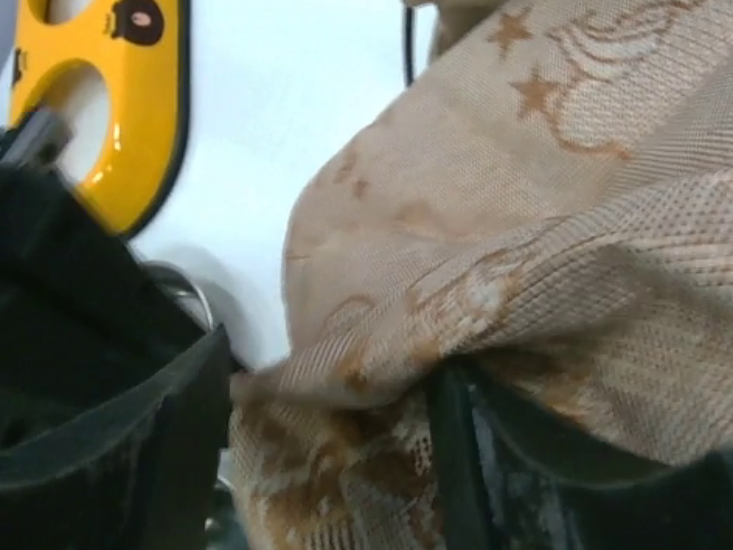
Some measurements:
- Which of these two is further from the camera: point (x=38, y=92), point (x=280, y=320)?
- point (x=38, y=92)
- dist point (x=24, y=222) to point (x=38, y=92), in centimetres?
- 51.8 cm
- Work out how far point (x=280, y=320) is from point (x=106, y=451). I need it in centimetres.
- 37.8 cm
- When you look at this photo, can you tell me which of the two, point (x=149, y=482) or point (x=24, y=222), is positioned farther away from the camera that took it?
- point (x=24, y=222)
- Find the depth of point (x=28, y=454). I need it in centimetres.
- 7.8 cm
